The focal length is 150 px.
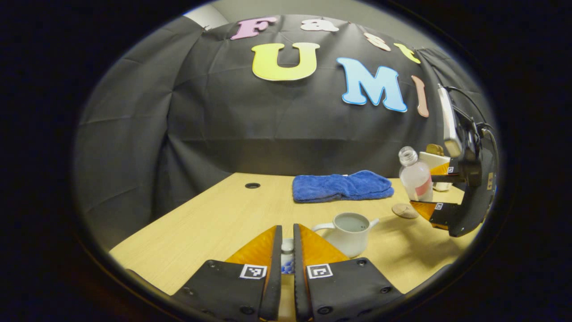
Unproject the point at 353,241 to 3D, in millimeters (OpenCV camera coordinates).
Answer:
(101, 129, 170)

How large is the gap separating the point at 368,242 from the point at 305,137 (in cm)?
51.3

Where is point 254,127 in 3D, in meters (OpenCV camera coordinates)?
(-0.141, -0.192, 0.604)

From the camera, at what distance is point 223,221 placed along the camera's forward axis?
27.9 centimetres

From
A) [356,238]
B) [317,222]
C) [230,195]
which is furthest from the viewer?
[230,195]

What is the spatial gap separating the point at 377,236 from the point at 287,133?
0.545m

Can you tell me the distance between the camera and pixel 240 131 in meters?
0.607

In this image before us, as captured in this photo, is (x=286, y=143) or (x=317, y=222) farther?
(x=286, y=143)

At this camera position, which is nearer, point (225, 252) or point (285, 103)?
point (225, 252)

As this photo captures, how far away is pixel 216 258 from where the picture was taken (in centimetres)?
16.5

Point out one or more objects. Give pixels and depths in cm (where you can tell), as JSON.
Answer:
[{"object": "teapot lid", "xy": [287, 247]}, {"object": "wooden table", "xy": [214, 223], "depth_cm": 26.5}, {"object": "white teapot", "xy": [351, 230]}, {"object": "bottle", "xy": [415, 176]}, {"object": "folded blue towel", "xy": [342, 185], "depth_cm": 43.3}, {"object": "round coaster", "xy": [404, 210], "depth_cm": 29.5}]

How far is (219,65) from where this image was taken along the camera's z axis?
1.663ft

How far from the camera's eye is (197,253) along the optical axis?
0.531 feet

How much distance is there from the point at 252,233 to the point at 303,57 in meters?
0.809

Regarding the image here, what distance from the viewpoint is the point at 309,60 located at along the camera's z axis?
0.511 m

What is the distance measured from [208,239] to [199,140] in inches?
22.76

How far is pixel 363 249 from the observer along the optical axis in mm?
172

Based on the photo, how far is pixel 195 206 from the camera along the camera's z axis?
32.4 cm
